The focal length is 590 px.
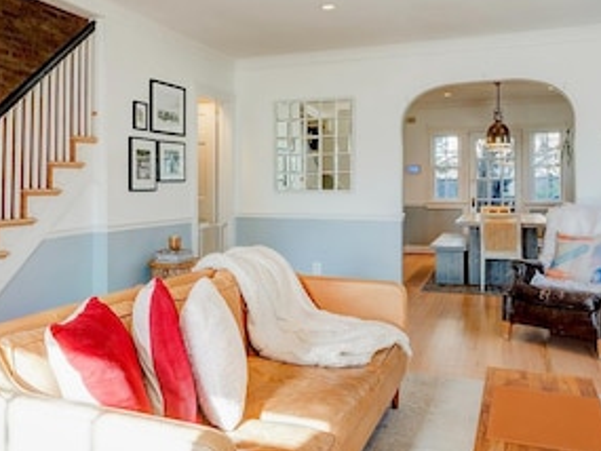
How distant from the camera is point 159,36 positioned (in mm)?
5206

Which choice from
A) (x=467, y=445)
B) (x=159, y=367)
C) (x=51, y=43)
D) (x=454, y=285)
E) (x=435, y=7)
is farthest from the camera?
(x=454, y=285)

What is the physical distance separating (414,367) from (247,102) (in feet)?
12.4

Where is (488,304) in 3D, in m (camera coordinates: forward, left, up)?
(6.27, -1.90, -0.80)

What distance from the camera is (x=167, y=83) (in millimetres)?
5332

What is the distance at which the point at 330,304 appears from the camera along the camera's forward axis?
338cm

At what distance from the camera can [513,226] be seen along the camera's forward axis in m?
6.81

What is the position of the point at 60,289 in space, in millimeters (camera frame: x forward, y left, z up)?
(4206, 1755, -461)

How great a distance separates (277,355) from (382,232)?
379 cm

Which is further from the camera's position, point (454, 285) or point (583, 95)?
point (454, 285)

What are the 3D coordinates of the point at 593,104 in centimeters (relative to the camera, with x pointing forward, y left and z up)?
(555, -263, 111)

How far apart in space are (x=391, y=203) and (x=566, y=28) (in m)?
2.27

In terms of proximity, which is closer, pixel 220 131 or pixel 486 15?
pixel 486 15

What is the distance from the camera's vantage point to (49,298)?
162 inches

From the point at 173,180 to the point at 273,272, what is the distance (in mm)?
2666

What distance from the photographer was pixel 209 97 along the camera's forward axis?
246 inches

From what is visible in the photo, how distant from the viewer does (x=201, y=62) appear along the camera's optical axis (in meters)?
5.94

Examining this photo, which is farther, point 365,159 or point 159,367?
point 365,159

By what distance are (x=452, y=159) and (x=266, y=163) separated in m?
5.21

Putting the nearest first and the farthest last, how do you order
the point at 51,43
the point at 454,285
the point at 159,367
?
the point at 159,367 < the point at 51,43 < the point at 454,285

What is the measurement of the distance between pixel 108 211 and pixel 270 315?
7.40ft

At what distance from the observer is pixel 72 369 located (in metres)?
1.55

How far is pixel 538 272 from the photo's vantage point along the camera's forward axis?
502cm
